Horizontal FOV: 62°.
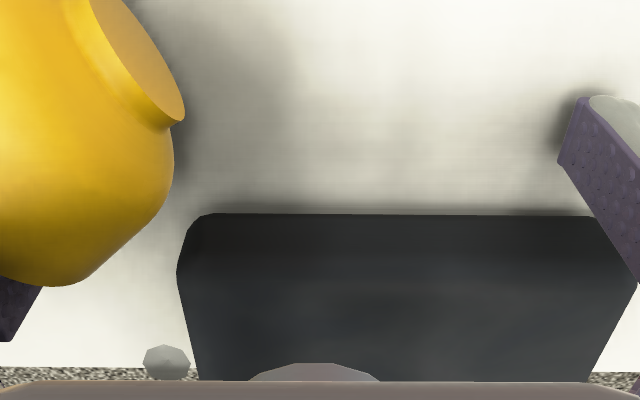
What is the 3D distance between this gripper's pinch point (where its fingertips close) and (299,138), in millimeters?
9

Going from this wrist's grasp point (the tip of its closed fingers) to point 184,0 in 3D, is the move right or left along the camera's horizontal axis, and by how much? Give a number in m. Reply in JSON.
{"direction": "left", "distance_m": 0.029}

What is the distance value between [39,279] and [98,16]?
0.045 metres

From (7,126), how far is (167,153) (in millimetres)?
33

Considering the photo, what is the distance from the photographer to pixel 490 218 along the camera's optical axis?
14.7 centimetres

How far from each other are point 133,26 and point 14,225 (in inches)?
1.78

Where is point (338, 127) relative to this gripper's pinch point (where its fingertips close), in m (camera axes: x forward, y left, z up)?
(0.005, -0.005, 0.001)

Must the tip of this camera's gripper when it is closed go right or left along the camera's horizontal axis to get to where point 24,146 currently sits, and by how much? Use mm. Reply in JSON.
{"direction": "left", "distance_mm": 42}

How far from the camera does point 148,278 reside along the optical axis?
0.561 feet

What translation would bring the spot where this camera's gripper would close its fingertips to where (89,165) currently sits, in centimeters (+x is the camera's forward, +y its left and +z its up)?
(-4.9, 3.5, -1.2)

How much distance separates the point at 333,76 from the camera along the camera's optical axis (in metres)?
0.128

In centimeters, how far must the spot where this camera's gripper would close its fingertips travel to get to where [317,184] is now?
2.1

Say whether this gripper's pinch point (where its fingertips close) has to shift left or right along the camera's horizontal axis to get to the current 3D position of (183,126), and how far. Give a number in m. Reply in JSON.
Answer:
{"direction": "left", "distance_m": 0.035}

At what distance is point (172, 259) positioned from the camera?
0.544 ft

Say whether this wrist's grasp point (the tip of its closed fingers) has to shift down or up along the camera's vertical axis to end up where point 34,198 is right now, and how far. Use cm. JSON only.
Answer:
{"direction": "down", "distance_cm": 1.8}

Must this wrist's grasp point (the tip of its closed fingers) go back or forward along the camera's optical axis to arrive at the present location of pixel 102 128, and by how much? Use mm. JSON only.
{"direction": "back", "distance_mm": 47}

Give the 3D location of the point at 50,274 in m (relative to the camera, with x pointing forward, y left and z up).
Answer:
(0.091, 0.046, -0.013)

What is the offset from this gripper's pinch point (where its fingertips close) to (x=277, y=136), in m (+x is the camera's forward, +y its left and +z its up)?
(0.006, 0.011, -0.001)

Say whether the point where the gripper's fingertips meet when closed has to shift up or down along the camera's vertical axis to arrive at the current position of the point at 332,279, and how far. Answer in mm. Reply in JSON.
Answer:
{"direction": "down", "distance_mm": 37}

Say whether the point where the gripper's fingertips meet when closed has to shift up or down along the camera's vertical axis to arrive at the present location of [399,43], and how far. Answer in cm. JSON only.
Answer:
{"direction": "up", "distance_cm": 1.8}
